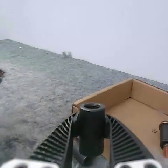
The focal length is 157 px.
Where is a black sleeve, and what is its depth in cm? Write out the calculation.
Position in the image: (90, 134)
Edge pixels: (90, 102), (90, 157)
Span in pixels = 157 - 102 = 55 px
Real span ~ 4.1 cm
Depth = focal length * real span / span in pixels = 157 * 4.1 / 55 = 11.7 cm
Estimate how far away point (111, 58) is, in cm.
45.8
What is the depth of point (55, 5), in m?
0.482
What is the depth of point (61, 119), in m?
0.240
